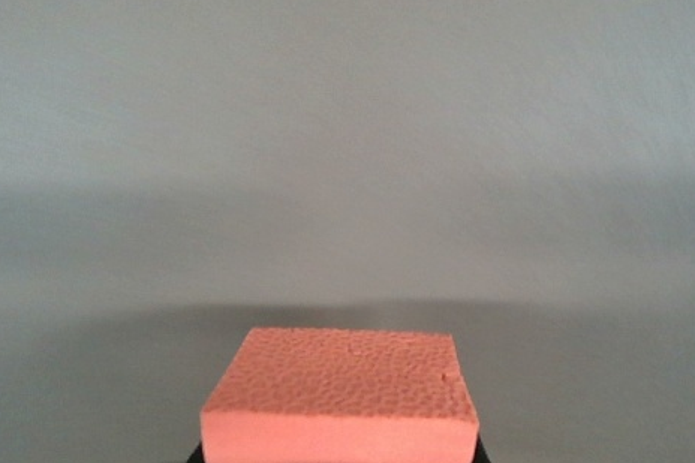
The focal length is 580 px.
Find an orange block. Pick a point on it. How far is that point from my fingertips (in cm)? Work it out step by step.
Where the fingertips would meet: at (347, 458), depth ≈ 16.4 cm
Orange block: at (340, 433), depth ≈ 12.4 cm
Forward = object depth - fingertip depth = 12.4 - 16.4 = -4.0 cm
Right of the fingertips ≈ 0.1 cm
Down from the fingertips ≈ -2.1 cm
Distance = √(forward² + right² + down²) = √((-4.0)² + 0.1² + (-2.1)²) = 4.5 cm
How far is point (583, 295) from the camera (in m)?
0.249
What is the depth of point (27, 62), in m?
0.227
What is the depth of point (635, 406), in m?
0.256
